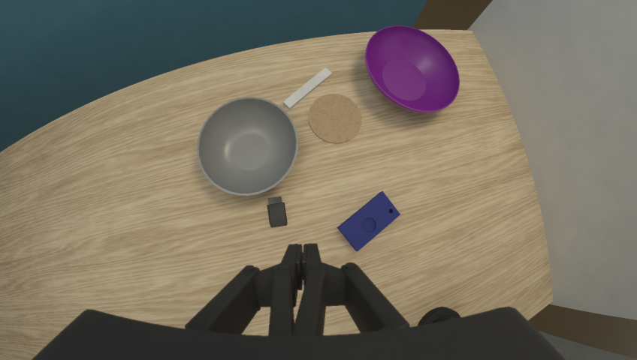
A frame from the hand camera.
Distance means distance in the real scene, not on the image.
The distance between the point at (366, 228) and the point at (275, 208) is 14 cm.
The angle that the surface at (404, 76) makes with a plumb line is 90°.
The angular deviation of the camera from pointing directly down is 11°.
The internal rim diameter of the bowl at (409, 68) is 18 cm.
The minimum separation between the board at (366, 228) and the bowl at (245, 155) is 11 cm.
